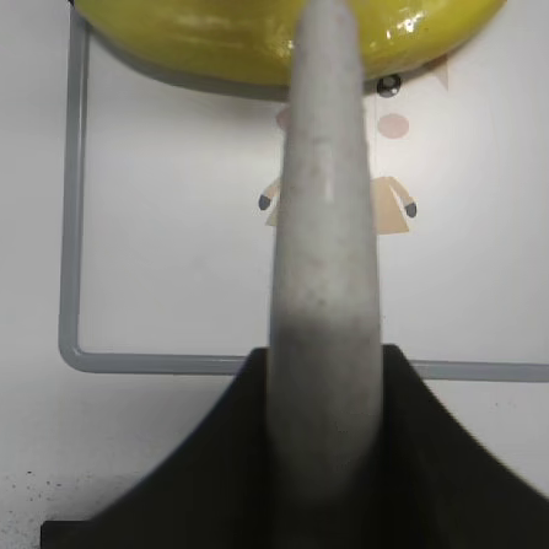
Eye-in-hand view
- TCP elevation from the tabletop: 0.143 m
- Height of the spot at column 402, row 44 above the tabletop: 0.030 m
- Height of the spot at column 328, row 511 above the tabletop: 0.181 m
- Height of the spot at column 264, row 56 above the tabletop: 0.031 m
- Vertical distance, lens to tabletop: 0.263 m
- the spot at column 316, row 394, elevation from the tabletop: 0.179 m
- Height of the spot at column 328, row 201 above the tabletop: 0.174 m
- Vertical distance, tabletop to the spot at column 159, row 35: 0.031 m
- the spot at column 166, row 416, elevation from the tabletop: 0.000 m
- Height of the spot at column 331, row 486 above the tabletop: 0.180 m
